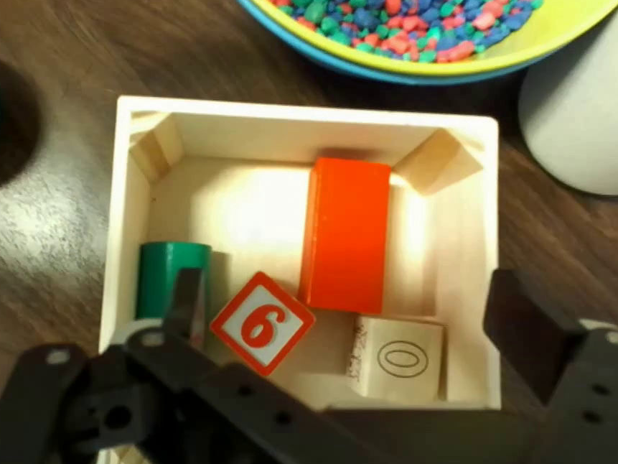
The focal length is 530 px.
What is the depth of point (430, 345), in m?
0.204
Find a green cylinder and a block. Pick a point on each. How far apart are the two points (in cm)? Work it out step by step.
Green cylinder: pixel (166, 256), depth ≈ 20.1 cm
Block: pixel (342, 272), depth ≈ 20.5 cm
Difference in the image plane ≈ 6.8 cm
Depth difference = 20.5 - 20.1 = 0.4 cm
Straight-line distance = sqrt(difference in the image plane^2 + depth difference^2) = sqrt(6.8^2 + 0.4^2) = 6.8 cm
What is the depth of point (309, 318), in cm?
20.2
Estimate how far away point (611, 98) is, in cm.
18.8
